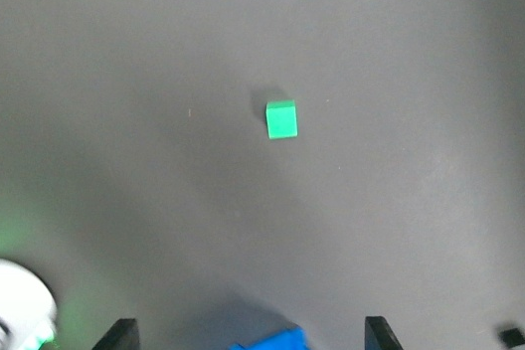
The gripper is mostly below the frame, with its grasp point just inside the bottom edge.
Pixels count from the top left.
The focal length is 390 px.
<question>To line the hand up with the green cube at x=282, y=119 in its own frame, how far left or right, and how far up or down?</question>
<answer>Right: 0.016 metres / up: 0.131 metres.</answer>
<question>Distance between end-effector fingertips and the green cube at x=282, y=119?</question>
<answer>0.359 metres.</answer>
